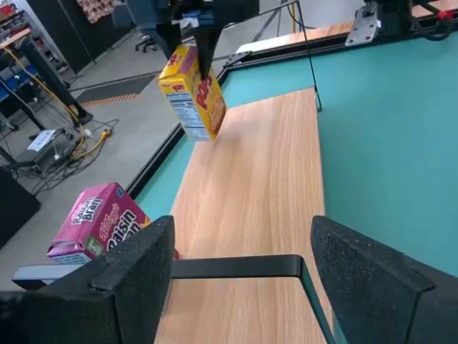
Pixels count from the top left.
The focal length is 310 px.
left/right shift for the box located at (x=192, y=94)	0.042m left
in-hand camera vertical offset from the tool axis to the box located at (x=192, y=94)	0.017m up
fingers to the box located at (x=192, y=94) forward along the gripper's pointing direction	0.316m
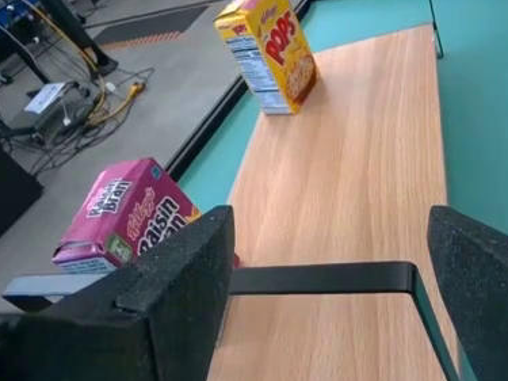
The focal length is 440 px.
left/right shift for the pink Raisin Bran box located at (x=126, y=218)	0.105m left
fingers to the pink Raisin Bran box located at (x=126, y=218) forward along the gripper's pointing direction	0.124m
